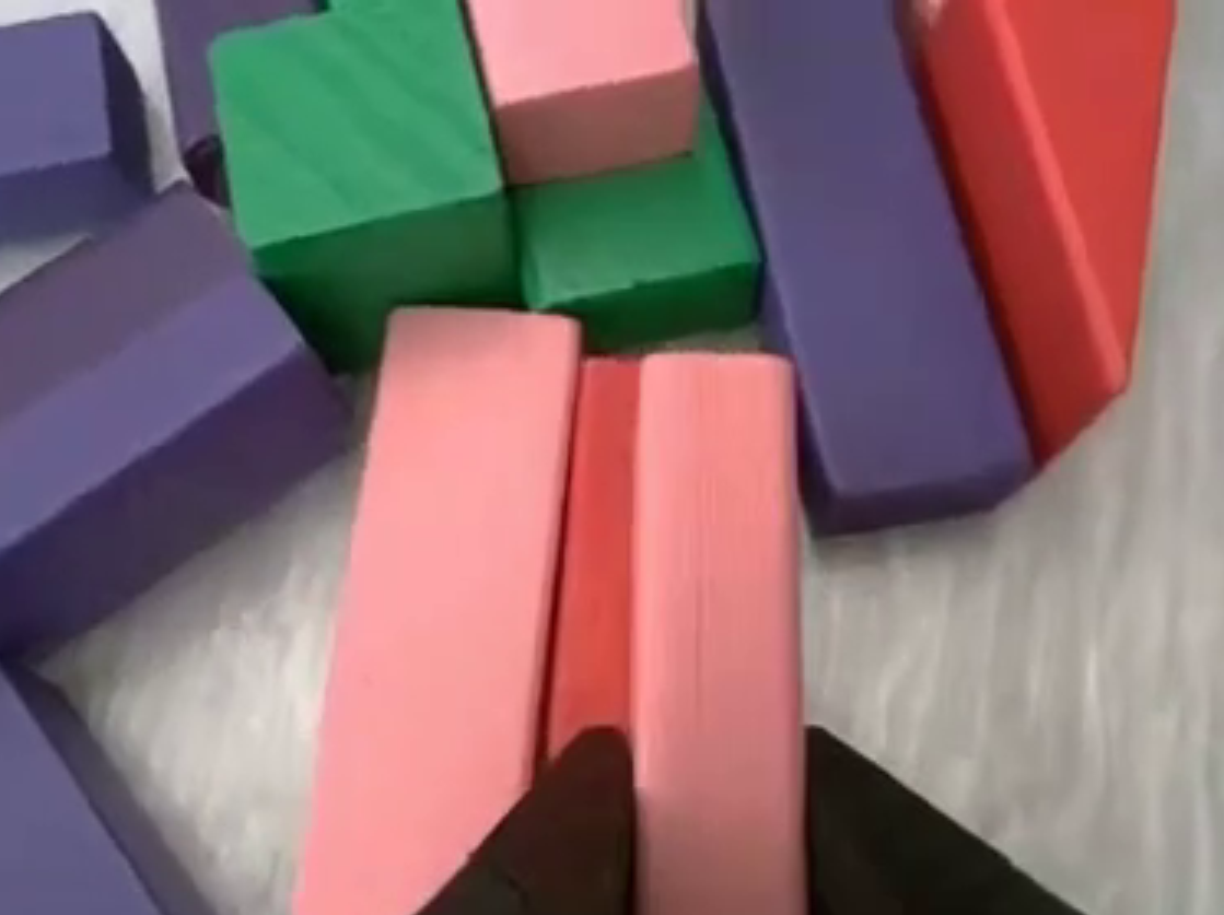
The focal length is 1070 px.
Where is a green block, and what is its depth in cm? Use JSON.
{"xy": [352, 109], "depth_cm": 11.9}
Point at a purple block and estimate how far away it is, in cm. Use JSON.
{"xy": [913, 441], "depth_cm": 12.1}
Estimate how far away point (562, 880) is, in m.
0.072
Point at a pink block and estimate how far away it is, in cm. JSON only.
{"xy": [454, 539], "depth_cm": 11.9}
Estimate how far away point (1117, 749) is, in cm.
12.7
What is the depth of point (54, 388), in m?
0.121
